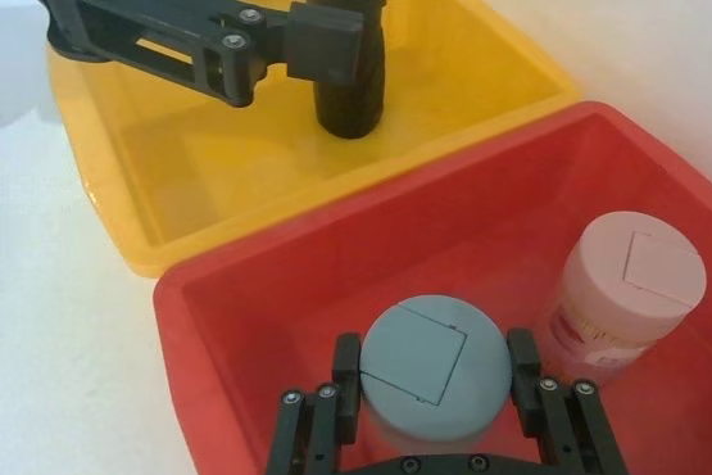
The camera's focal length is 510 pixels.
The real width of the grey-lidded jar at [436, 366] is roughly 48mm.
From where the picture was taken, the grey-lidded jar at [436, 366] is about 163mm away.
